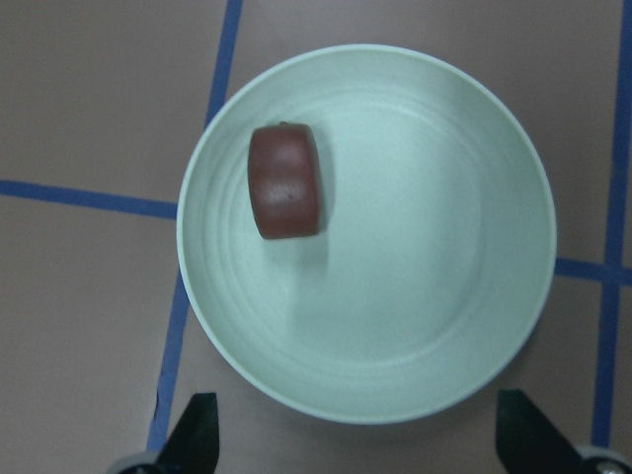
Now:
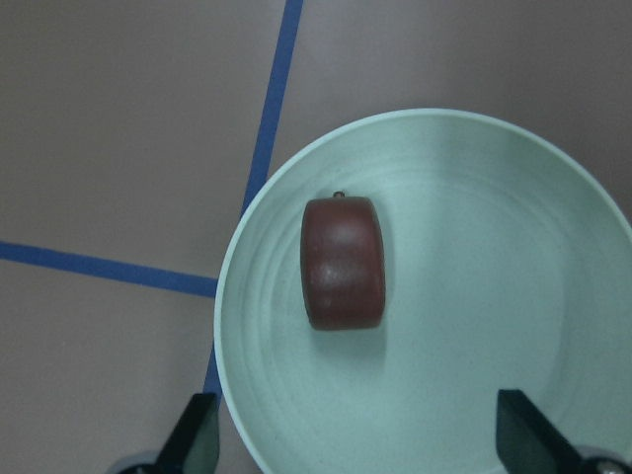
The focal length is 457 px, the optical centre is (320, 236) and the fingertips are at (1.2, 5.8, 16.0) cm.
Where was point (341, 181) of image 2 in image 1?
[286, 112]
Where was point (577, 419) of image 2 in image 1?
[490, 309]
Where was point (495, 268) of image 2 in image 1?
[422, 185]
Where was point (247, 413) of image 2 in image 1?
[209, 311]
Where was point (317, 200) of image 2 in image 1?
[261, 127]
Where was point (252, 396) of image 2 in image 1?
[213, 299]
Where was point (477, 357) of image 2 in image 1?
[406, 261]
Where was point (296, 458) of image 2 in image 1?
[252, 347]
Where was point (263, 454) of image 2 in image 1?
[223, 343]
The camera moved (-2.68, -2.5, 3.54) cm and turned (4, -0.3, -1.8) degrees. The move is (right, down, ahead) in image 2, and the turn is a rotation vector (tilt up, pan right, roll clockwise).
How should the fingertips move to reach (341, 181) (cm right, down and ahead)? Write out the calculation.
In image 1: (286, 112)
Lens distortion: small
With the camera's turn undone = (286, 112) rotated by (-4, 0.3, 1.8) degrees = (292, 145)
Parallax in x = 292 - 341 = -49 px
Pixels from centre = 292 - 320 = -28 px
Depth = (focal length * move right - pixels from centre * move ahead) / parallax = (457 * (-2.68) - (-28) * 3.54) / (-49) = (-1224.76 - (-99.12)) / (-49) = -1125.64 / (-49) = 23.0 cm
Right of the camera = (x - centre x) * depth / focal length = (341 - 320) * 23.0 / 457 = 1.1 cm
Down from the camera = (y - centre y) * depth / focal length = (181 - 236) * 23.0 / 457 = -2.8 cm
From the fingertips = (right, down, depth) - fingertips = (1.1, -2.8, 23.0) - (1.2, 5.8, 16.0) = (-0.1, -8.6, 7.0) cm
Between the fingers? no
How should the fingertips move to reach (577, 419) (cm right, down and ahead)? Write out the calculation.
In image 1: (490, 309)
Lens distortion: small
With the camera's turn undone = (490, 309) rotated by (-4, 0.3, 1.8) degrees = (492, 348)
Parallax in x = 492 - 577 = -85 px
Pixels from centre = 492 - 320 = 172 px
Depth = (focal length * move right - pixels from centre * move ahead) / parallax = (457 * (-2.68) - 172 * 3.54) / (-85) = (-1224.76 - 608.88) / (-85) = -1833.64 / (-85) = 21.6 cm
Right of the camera = (x - centre x) * depth / focal length = (577 - 320) * 21.6 / 457 = 12.1 cm
Down from the camera = (y - centre y) * depth / focal length = (419 - 236) * 21.6 / 457 = 8.6 cm
From the fingertips = (right, down, depth) - fingertips = (12.1, 8.6, 21.6) - (1.2, 5.8, 16.0) = (10.9, 2.8, 5.6) cm
Between the fingers? no
